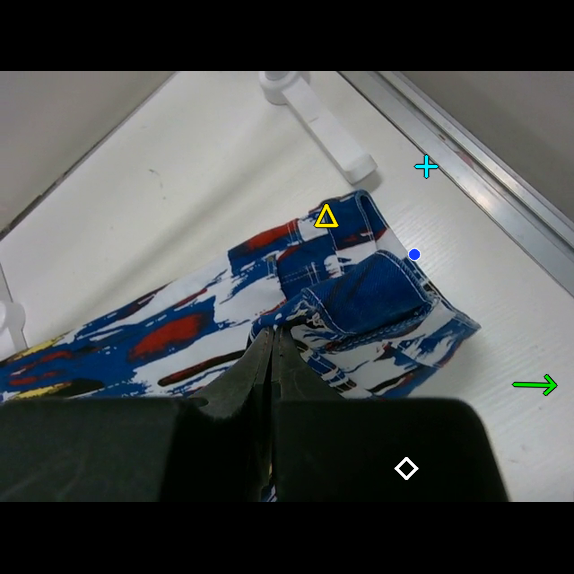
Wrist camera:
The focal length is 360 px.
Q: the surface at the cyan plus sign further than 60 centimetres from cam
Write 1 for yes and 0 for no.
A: 0
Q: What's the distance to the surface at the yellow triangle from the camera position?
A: ~37.0 centimetres
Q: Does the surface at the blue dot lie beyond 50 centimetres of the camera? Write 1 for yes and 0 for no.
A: 0
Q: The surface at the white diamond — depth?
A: ~3.0 centimetres
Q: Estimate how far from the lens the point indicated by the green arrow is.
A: ~27.6 centimetres
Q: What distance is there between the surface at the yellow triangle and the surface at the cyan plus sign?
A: ~11.1 centimetres
